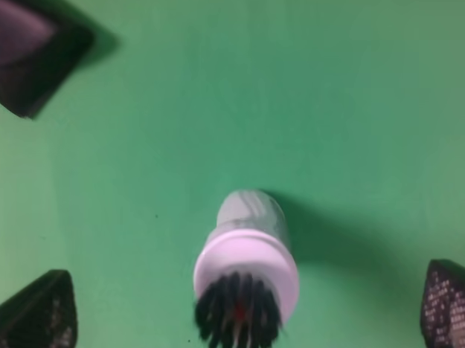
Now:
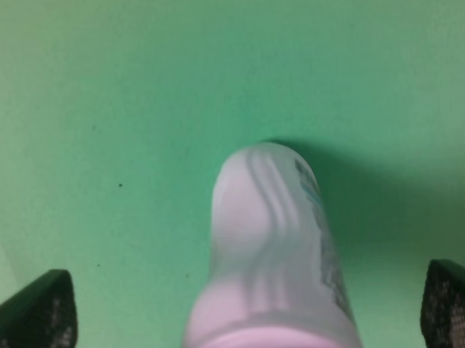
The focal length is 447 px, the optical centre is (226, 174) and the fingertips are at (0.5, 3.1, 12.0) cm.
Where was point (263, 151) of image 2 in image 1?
[252, 191]
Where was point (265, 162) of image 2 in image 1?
[251, 194]
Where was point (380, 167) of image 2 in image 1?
[326, 212]
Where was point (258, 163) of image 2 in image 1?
[248, 194]
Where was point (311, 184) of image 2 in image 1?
[280, 212]
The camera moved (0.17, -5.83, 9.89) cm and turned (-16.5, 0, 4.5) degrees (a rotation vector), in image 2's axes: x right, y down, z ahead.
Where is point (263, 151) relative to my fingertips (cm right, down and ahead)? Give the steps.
Match in image 1: (252, 191)
Lens distortion: small
Without the rotation = (252, 191) rotated by (16.5, 0, -4.5) degrees = (249, 58)
Shift in y = 58 - 151 = -93 px
Pixels from centre = 58 - 174 = -116 px
Depth = (focal length · move down - pixels from centre · move ahead) / shift = (447 · (-5.83) - (-116) · 9.89) / (-93) = (-2606.01 - (-1147.24)) / (-93) = -1458.77 / (-93) = 15.7 cm
Right of the camera = (x - centre x) · depth / focal length = (263 - 226) · 15.7 / 447 = 1.3 cm
Down from the camera = (y - centre y) · depth / focal length = (151 - 174) · 15.7 / 447 = -0.8 cm
Offset = (right, down, depth) - fingertips = (1.3, -0.8, 15.7) - (0.5, 3.1, 12.0) = (0.8, -3.9, 3.7) cm
If I closed now, would that point be between the fingertips? no
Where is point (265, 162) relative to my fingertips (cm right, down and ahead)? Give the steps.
Match in image 1: (251, 194)
Lens distortion: small
Without the rotation = (251, 194) rotated by (16.5, 0, -4.5) degrees = (248, 61)
Shift in y = 61 - 162 = -101 px
Pixels from centre = 61 - 174 = -113 px
Depth = (focal length · move down - pixels from centre · move ahead) / shift = (447 · (-5.83) - (-113) · 9.89) / (-101) = (-2606.01 - (-1117.57)) / (-101) = -1488.44 / (-101) = 14.7 cm
Right of the camera = (x - centre x) · depth / focal length = (265 - 226) · 14.7 / 447 = 1.3 cm
Down from the camera = (y - centre y) · depth / focal length = (162 - 174) · 14.7 / 447 = -0.4 cm
Offset = (right, down, depth) - fingertips = (1.3, -0.4, 14.7) - (0.5, 3.1, 12.0) = (0.8, -3.5, 2.7) cm
If I closed now, would that point be between the fingertips? no
